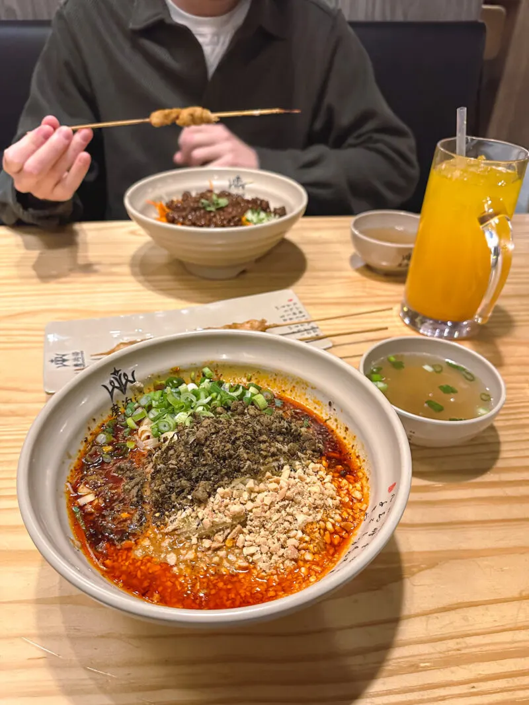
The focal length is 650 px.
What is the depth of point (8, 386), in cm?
46.3
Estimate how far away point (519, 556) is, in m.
0.38
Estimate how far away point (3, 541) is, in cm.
37.4
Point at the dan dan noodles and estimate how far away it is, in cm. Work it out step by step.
Pixel: (214, 494)
Edge pixels: (66, 492), (367, 494)
Apparent size = √((367 − 66)² + (494 − 492)²) = 301 px
Real size ≈ 16.9 cm
Distance from the camera = focal length × real size ÷ apparent size = 650 × 16.9 ÷ 301 = 36.5 cm
